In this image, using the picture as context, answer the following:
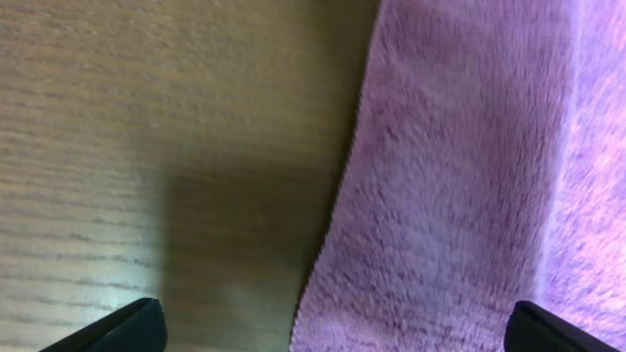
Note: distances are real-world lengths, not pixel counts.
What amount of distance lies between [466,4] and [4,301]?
0.609 feet

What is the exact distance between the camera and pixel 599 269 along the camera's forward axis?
0.140 metres

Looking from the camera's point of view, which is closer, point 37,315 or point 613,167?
point 37,315

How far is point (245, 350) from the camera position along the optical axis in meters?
0.125

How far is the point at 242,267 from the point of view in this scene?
0.413 feet

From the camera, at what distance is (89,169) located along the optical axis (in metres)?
0.122

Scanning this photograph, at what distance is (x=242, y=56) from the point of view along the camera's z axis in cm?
12.9

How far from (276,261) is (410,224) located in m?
0.049

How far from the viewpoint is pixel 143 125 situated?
0.124m

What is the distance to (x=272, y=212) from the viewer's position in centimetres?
12.8

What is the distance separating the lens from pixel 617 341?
0.139 m

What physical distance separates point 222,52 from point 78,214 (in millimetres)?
70

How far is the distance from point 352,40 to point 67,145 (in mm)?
100

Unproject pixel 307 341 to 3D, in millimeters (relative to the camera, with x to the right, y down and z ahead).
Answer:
(-2, 57, 127)

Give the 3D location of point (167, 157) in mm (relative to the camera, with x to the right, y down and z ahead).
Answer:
(-48, -6, 125)

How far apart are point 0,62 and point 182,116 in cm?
5.6

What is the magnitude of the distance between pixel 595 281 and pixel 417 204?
81 mm

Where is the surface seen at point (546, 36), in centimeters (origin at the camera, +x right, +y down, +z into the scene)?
(9.1, -5.4, 14.1)

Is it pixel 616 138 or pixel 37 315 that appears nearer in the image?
pixel 37 315

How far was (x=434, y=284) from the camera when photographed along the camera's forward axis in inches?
5.19
